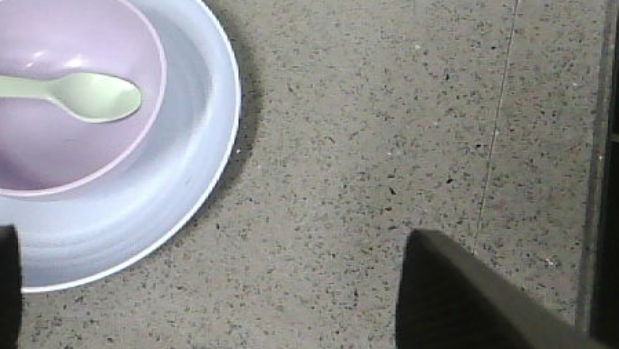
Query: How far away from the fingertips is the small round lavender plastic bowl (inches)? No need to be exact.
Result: ~12 inches
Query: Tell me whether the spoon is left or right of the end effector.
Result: left
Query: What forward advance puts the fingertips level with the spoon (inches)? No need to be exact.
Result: ~11 inches
